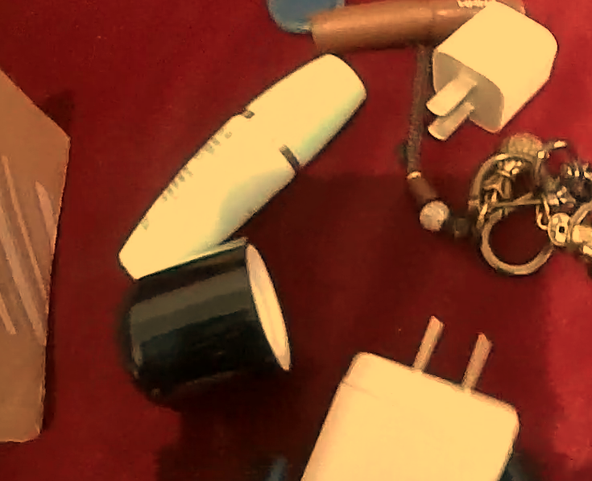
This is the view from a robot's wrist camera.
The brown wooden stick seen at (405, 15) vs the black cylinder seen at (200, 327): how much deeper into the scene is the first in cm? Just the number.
4.2
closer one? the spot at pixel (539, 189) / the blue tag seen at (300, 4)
spot at pixel (539, 189)
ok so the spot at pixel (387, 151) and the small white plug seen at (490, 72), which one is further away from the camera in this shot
spot at pixel (387, 151)
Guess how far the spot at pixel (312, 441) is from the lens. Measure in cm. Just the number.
12.8
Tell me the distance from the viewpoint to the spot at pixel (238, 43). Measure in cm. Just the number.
18.4
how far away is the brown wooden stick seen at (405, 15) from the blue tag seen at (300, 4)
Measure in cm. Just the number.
4.5
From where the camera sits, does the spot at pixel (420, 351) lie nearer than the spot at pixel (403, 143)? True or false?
true
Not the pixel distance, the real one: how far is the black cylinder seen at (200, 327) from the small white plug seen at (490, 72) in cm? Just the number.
10.4
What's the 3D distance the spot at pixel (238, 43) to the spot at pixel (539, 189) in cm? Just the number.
12.4
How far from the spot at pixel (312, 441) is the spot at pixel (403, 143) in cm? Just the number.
9.4
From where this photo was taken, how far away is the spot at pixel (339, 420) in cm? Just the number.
10.6
